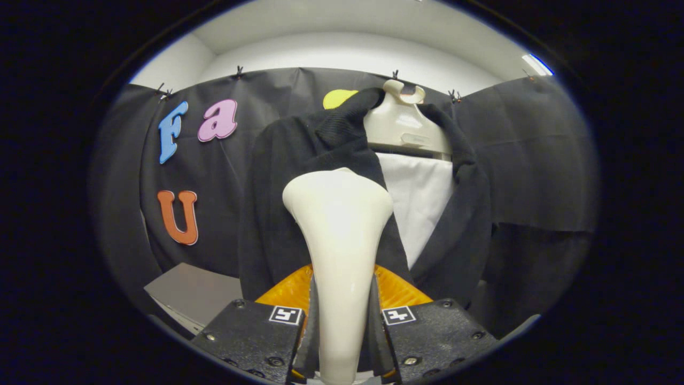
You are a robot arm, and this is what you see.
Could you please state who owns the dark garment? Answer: The photograph does not show who owns the dark garment, so I cannot tell.
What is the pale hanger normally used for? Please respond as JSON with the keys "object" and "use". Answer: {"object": "hanger", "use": "hanging up clothes"}
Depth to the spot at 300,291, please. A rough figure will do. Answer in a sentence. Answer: It's about 93 millimetres away.
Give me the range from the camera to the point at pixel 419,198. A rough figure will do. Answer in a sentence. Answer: It's roughly 192 millimetres from the lens.
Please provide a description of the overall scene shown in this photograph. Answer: A wide-angle view shows a gripper with two square black-and-white markers near a smooth white object that is broad at the top and narrow at the bottom. Behind it are a dark garment, a pale hanger and a piece of white material. Black fabric covers the background and bears colourful letters, including a blue F, a pink a and an orange U, beneath a pale wall and ceiling.
